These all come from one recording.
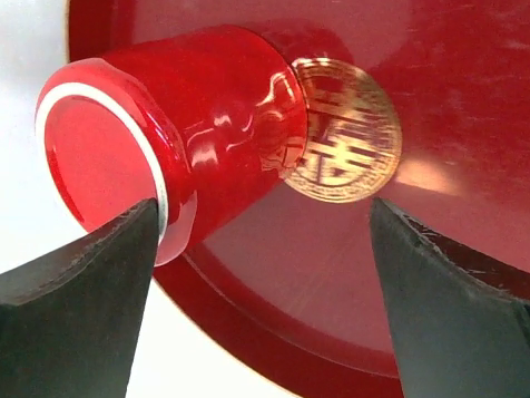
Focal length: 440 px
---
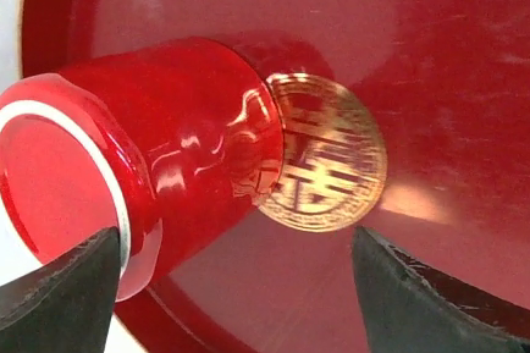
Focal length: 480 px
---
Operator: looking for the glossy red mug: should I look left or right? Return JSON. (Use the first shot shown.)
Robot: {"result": "left"}
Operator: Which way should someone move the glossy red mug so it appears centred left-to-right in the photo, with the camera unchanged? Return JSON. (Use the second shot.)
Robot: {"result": "right"}
